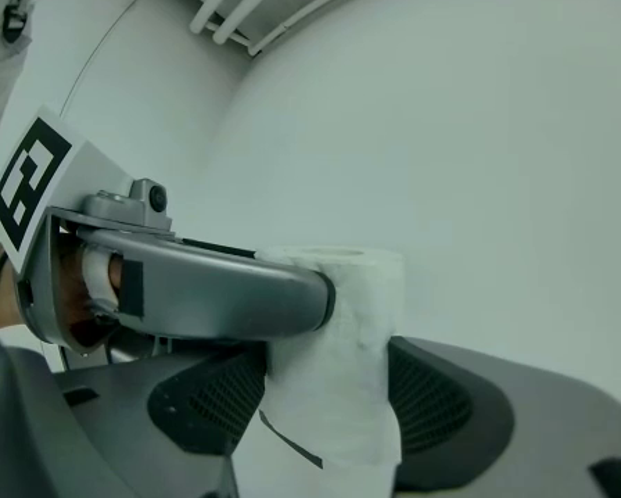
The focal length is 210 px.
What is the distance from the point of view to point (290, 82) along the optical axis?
62.9 cm

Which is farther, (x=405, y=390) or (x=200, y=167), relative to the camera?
(x=200, y=167)

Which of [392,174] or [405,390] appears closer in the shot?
[405,390]

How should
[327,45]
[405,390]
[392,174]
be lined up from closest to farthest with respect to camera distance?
[405,390] → [392,174] → [327,45]

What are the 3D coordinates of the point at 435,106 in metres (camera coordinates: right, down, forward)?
(0.219, -0.251, 0.286)

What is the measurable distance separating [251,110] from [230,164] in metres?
0.269

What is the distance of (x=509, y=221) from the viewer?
199mm

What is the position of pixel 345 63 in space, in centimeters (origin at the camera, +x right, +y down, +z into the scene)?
(9.6, -53.0, 46.8)

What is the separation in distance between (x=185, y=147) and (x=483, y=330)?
123.8 centimetres

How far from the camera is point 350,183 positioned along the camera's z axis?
37.6 centimetres

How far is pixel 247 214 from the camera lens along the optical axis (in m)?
0.578

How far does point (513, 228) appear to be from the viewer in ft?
0.637

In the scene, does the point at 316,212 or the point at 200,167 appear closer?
the point at 316,212

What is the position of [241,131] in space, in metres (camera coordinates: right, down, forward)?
(-0.283, -0.475, 0.759)

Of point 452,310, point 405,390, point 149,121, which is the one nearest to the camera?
point 405,390

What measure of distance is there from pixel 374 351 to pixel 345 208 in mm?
312

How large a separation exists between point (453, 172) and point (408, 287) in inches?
7.16

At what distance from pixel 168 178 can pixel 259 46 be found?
0.887m

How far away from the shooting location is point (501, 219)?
0.676ft

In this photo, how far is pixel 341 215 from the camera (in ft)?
1.224

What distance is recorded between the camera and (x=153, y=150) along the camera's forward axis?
790mm

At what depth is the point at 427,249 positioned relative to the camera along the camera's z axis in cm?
26.6

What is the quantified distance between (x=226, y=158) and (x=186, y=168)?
12.05 inches
